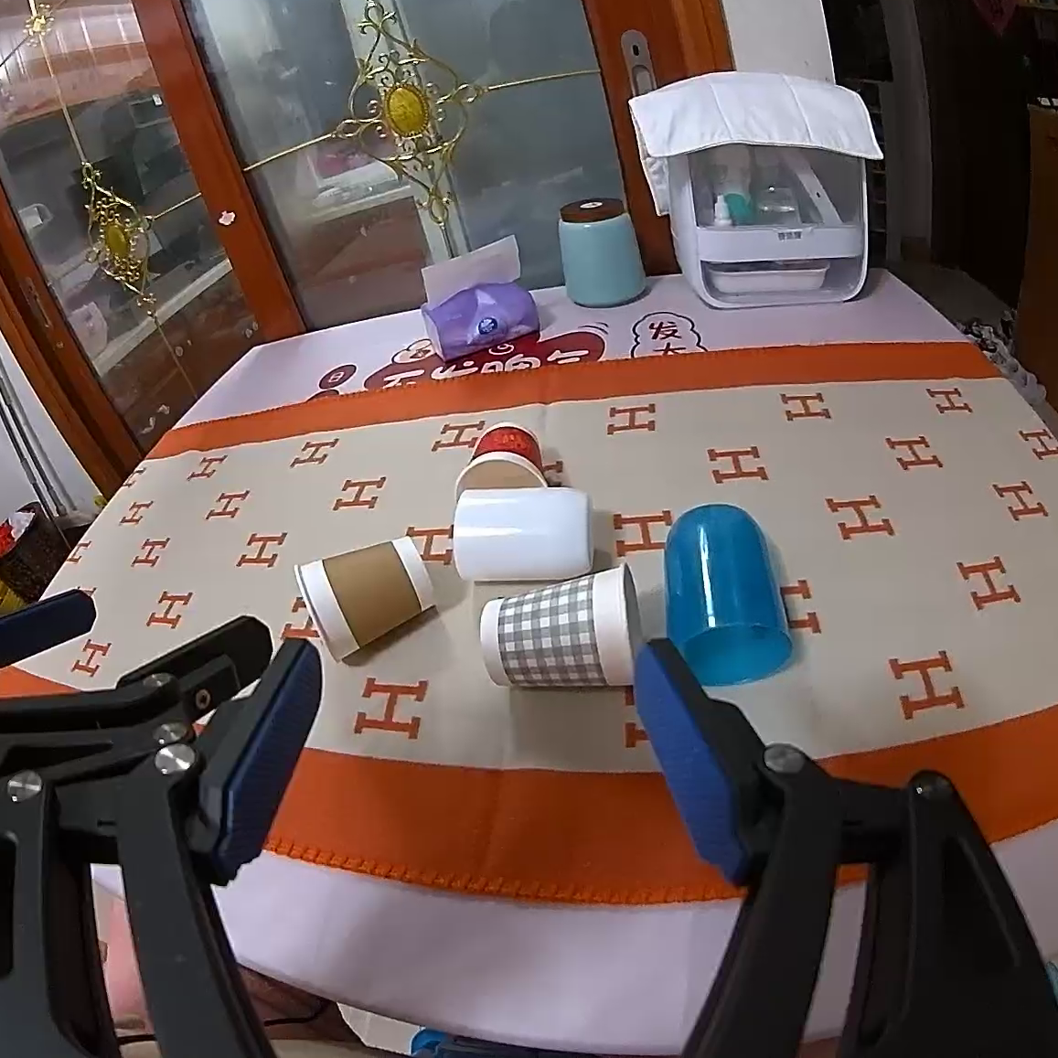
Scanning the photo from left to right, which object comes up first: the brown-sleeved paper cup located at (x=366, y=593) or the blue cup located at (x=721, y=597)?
the brown-sleeved paper cup
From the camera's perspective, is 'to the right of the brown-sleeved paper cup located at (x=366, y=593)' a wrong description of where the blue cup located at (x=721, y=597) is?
no
